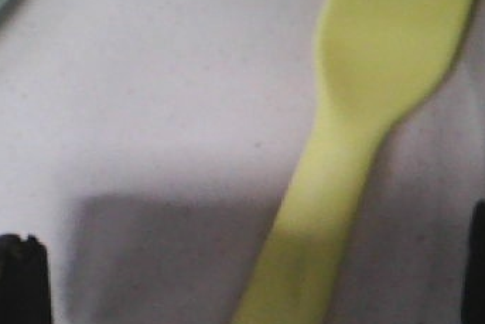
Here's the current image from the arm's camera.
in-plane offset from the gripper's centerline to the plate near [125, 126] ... Left by 26 millimeters and up by 16 millimeters
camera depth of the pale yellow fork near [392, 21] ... 127 millimeters
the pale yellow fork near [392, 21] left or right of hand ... Right
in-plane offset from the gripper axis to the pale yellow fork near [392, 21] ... Right by 25 millimeters and up by 38 millimeters
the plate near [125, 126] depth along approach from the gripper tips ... 28 millimeters
